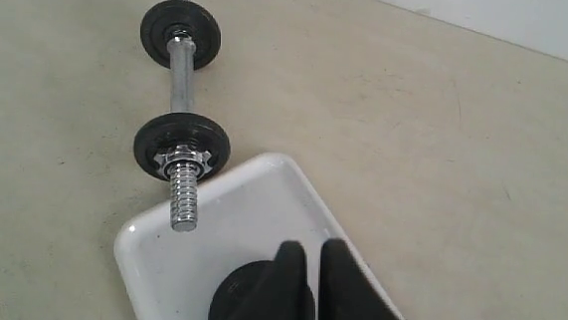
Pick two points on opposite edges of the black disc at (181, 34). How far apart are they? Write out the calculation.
Physical size ≈ 9.1 cm
Endpoints: (140, 31), (220, 37)
Size in the image = sqrt((220 - 140)^2 + (37 - 31)^2) = 80 px
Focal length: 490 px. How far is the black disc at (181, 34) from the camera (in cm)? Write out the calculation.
Depth = focal length * physical size / size in the image = 490 * 9.1 / 80 = 55.7 cm
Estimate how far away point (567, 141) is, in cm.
53.9
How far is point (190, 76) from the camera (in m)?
0.562
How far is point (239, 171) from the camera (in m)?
0.524
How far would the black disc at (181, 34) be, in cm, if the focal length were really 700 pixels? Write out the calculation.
Depth = focal length * physical size / size in the image = 700 * 9.1 / 80 = 79.6 cm
